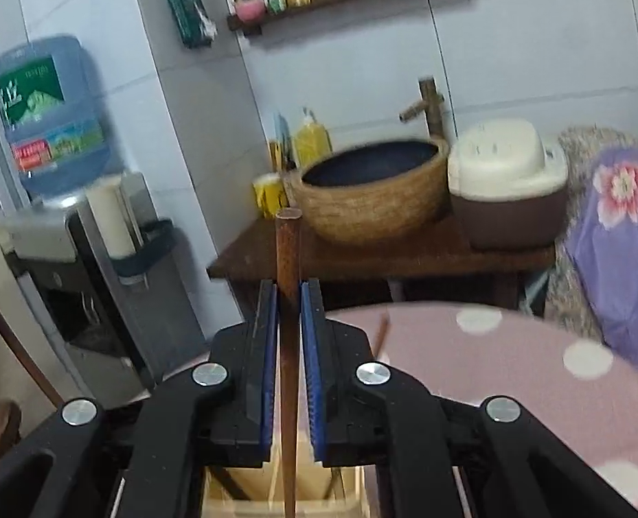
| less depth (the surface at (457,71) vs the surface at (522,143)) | surface at (522,143) |
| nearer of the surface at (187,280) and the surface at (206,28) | surface at (206,28) |
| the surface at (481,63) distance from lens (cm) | 98 |
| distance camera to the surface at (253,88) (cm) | 123 |
